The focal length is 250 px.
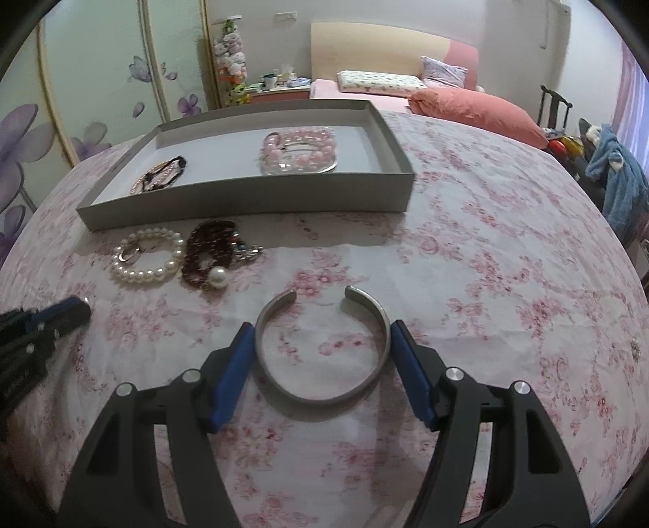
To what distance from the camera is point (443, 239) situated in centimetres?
16.4

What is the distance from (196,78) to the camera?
1341 millimetres

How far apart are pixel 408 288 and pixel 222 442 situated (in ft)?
0.426

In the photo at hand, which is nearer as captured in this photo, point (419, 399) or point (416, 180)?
point (419, 399)

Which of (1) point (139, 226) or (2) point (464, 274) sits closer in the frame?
(2) point (464, 274)

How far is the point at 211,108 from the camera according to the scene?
66.48 inches

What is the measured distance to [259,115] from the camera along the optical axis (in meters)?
0.288

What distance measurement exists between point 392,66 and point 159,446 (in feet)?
7.664

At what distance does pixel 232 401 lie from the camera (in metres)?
0.078

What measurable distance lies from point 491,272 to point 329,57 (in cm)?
215.0

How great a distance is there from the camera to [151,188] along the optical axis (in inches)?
8.29

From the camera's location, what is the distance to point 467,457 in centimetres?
4.0

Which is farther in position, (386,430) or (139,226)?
(139,226)

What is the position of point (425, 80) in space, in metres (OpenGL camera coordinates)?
(0.817, 1.478, -1.471)

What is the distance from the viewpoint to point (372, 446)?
0.088m

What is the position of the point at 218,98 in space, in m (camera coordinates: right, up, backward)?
(-0.938, 1.486, -1.711)

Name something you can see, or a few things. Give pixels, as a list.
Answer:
- silver bangle (323, 349)

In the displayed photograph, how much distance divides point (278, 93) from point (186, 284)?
1922 mm
